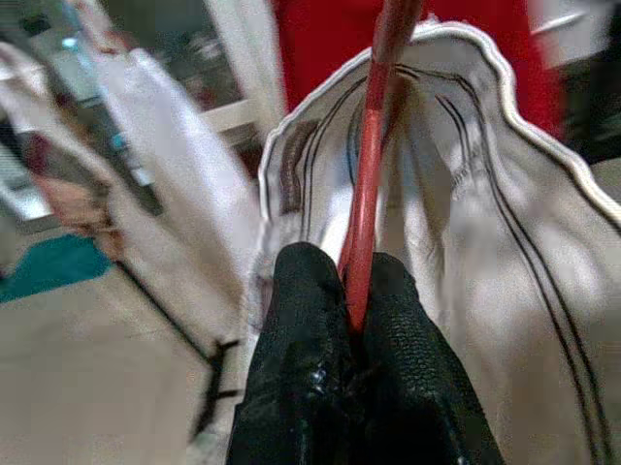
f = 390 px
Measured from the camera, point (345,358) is 0.061 m away.
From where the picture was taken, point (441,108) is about 0.138 m away.
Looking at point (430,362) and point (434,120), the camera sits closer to point (430,362).
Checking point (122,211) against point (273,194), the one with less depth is point (273,194).
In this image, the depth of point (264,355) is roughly 0.062 m.
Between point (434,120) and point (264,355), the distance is 0.114 m.
